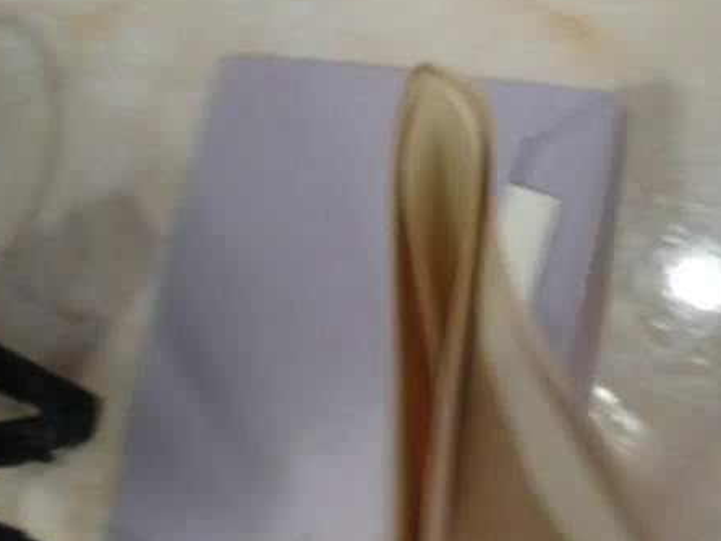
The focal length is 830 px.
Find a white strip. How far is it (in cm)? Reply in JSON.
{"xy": [530, 212], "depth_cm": 19.6}
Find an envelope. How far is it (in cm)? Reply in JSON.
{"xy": [248, 540], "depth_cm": 20.6}
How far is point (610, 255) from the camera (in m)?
0.19
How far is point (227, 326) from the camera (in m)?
0.21
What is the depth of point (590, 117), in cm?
19.4
